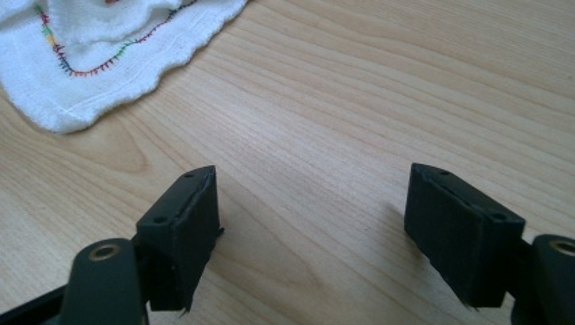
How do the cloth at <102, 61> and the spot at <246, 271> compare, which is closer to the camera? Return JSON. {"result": "spot at <246, 271>"}
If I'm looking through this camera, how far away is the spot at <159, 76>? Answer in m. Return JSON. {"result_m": 0.142}
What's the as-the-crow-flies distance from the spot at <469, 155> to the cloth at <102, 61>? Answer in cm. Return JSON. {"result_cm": 17.8}
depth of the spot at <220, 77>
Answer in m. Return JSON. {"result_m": 0.143}
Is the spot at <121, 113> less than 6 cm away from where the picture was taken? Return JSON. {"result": false}
